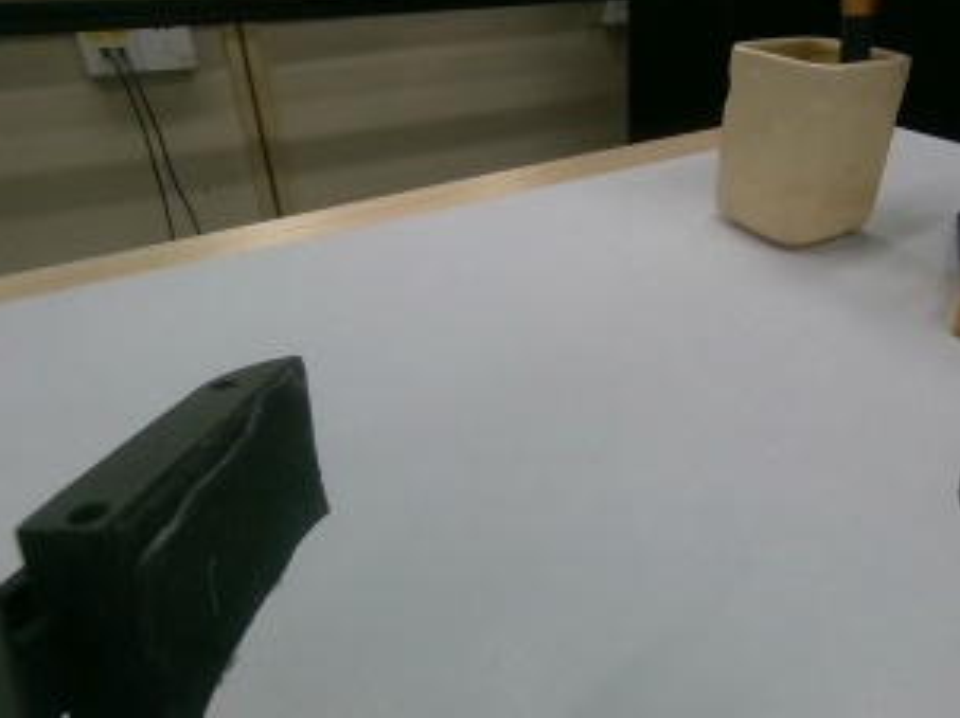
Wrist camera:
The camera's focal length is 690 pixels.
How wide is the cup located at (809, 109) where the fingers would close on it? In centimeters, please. Approx. 10 cm
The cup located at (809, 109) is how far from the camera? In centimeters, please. Approx. 37 cm
